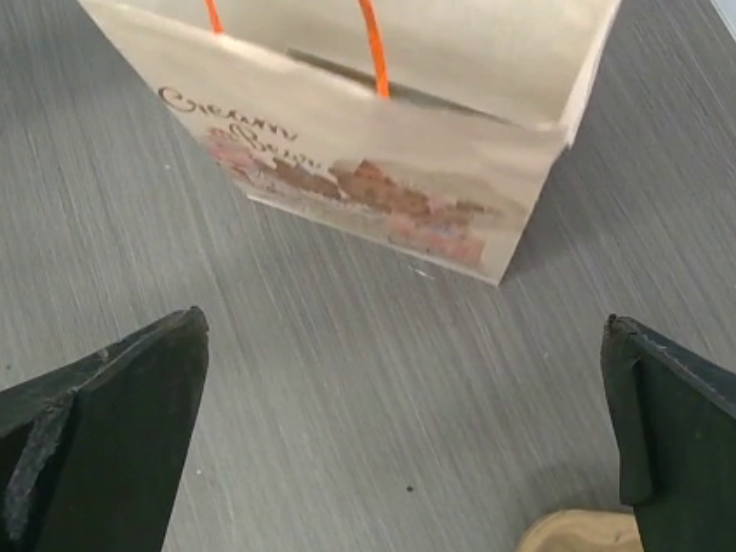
(1) What's the camera's distance to the spot at pixel <538, 502>? Report lengths in centimeters. Round it. Format: JSON
Solution: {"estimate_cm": 48}
(2) What's the camera's distance to the spot at pixel <475, 359>? Report lengths in centimeters. Round it. Format: JSON
Solution: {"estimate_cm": 50}
(3) What's the camera's distance to the spot at pixel <331, 0>? Report lengths in centimeters. Round it. Format: JSON
Solution: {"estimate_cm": 41}
(4) What's the camera's distance to the spot at pixel <216, 171>? Report lengths in centimeters. Round it. Format: JSON
Solution: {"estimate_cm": 55}
(5) What's the camera's distance to the spot at pixel <500, 394>? Report lengths in centimeters. Round it. Format: JSON
Solution: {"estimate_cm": 50}
(6) What's the camera's distance to the spot at pixel <44, 242>? Report lengths in centimeters. Round it. Format: JSON
Solution: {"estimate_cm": 55}
